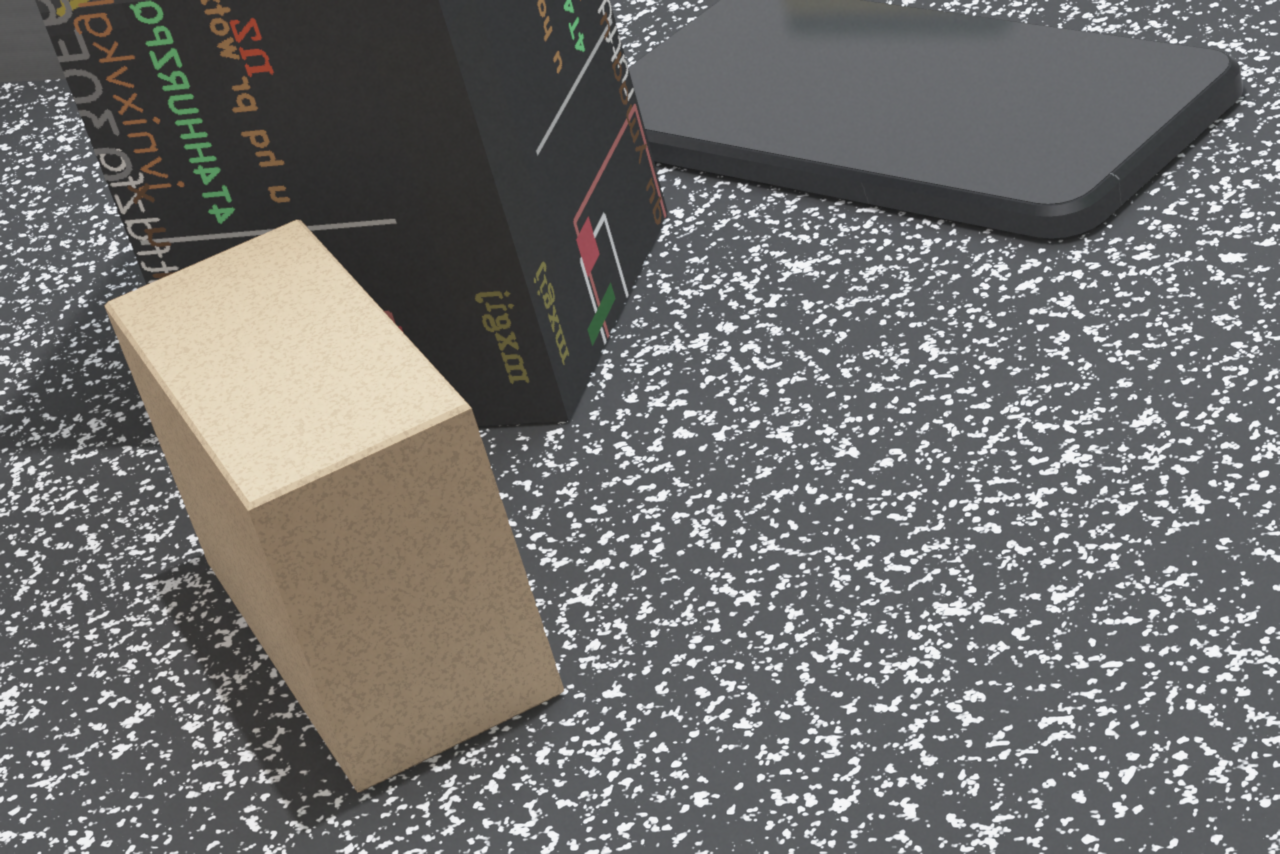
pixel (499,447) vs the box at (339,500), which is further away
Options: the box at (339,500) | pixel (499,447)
pixel (499,447)

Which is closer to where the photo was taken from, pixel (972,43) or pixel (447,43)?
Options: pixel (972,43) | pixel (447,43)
pixel (447,43)

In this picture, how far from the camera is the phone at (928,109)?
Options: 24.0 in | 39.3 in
24.0 in

